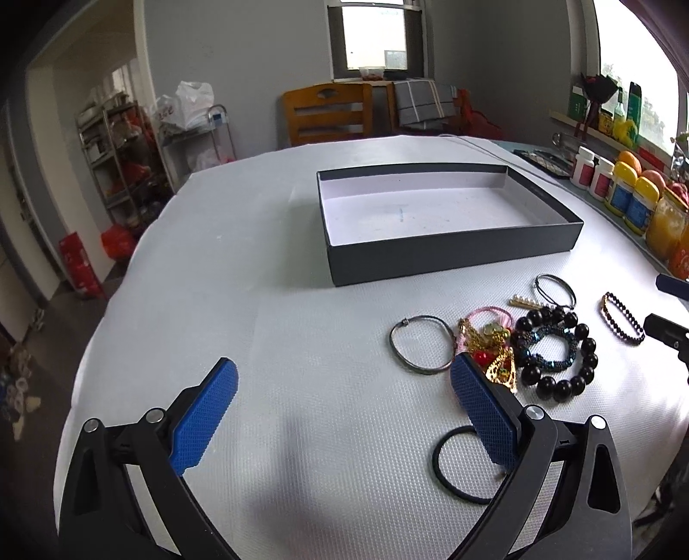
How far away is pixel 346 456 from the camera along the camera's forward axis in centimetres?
12.4

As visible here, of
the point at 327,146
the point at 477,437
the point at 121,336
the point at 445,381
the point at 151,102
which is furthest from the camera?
the point at 151,102

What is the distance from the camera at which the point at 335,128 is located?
3.698ft

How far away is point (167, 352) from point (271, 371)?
100 millimetres

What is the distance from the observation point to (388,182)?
330 mm

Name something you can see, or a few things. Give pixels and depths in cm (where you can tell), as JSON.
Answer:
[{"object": "empty dark grey box", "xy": [452, 252], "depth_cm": 20.9}, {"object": "dark red bead bracelet", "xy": [622, 317]}, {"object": "black hair tie", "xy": [459, 468]}, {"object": "metal shelf", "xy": [116, 155]}, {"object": "silver bangle", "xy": [424, 349]}, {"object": "wooden chair", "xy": [327, 114], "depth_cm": 106.0}]

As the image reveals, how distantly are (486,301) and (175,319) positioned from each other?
272mm

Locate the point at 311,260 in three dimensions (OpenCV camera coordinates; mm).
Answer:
(-32, -23, 249)

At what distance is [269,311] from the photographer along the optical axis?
207 mm

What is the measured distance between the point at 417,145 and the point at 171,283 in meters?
0.544

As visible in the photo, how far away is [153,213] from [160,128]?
142.9 cm

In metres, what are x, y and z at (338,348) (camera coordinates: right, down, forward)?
(-0.004, 0.043, 0.178)

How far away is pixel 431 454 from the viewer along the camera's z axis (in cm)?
11.9

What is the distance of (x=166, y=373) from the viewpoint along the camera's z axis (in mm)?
166

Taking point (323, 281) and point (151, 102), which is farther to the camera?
point (151, 102)

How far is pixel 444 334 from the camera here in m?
0.177

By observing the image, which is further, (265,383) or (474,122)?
(474,122)

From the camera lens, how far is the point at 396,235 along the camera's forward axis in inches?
10.34
